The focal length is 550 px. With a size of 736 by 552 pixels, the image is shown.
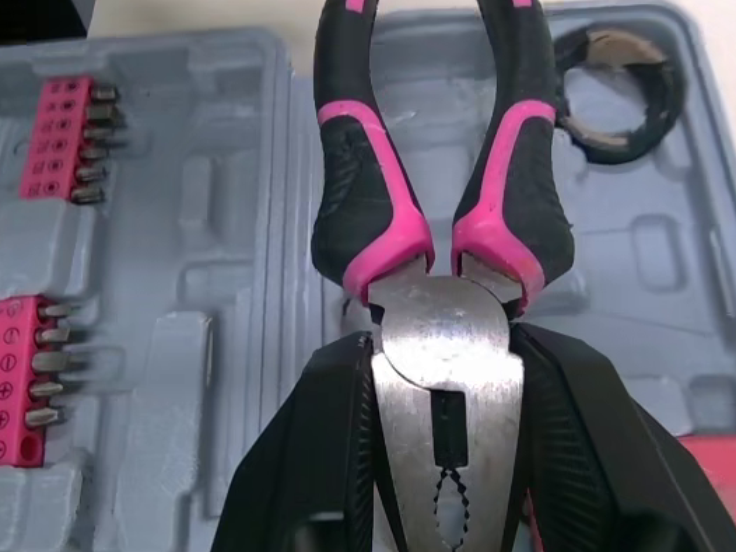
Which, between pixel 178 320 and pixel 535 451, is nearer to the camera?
pixel 535 451

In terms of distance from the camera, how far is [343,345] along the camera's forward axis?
0.282ft

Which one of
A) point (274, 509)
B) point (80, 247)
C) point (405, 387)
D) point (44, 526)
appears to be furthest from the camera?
point (80, 247)

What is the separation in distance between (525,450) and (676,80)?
14.9 cm

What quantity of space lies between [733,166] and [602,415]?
131 mm

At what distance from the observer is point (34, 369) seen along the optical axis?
157mm

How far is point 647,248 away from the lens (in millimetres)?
158

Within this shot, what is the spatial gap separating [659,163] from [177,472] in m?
0.166

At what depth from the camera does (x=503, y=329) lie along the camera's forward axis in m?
0.087

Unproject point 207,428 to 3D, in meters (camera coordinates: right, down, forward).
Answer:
(-0.044, 0.042, 0.152)

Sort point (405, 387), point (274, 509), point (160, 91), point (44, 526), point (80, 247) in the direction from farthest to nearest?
point (160, 91) > point (80, 247) > point (44, 526) > point (405, 387) > point (274, 509)

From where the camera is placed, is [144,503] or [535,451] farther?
[144,503]

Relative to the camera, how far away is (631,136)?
168 millimetres

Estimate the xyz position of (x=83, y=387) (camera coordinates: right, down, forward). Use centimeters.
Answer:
(-8.4, 3.3, 16.5)

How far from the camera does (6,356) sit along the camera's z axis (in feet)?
0.520

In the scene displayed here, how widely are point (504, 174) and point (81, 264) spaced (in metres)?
0.133

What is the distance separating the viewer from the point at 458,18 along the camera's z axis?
0.611 feet

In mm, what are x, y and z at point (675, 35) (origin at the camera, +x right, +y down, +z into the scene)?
(99, -77, 176)

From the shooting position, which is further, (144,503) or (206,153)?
(206,153)

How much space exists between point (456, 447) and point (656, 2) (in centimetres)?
16.9

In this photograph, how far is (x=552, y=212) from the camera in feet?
0.325

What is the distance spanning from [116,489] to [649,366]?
0.146 meters

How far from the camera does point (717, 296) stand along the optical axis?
0.148 meters
